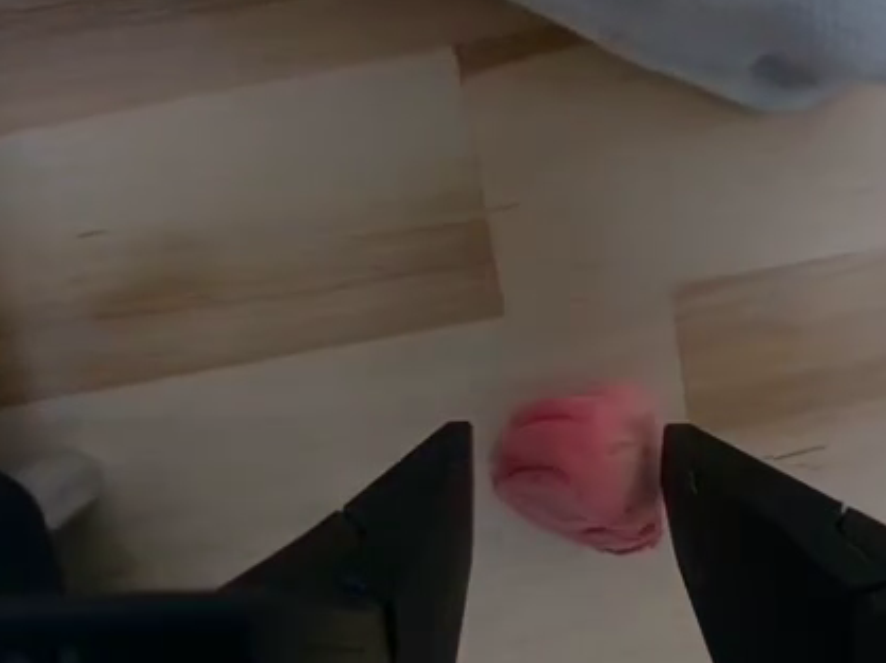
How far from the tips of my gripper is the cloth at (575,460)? 0.1 cm
